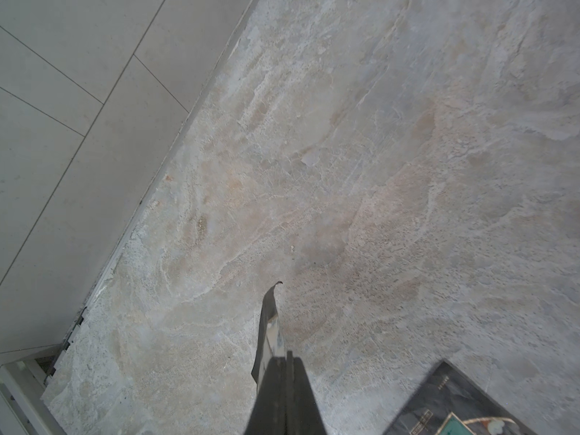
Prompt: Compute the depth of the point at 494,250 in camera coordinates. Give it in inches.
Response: About 7 in from the camera.

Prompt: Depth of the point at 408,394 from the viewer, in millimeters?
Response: Roughly 159 mm.

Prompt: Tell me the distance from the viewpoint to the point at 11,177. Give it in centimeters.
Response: That's 21 cm.

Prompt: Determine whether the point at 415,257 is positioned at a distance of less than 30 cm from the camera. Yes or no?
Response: yes

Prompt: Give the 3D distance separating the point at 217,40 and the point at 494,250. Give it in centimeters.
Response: It's about 37 cm.

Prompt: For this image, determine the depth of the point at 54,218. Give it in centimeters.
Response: Estimated at 25 cm.

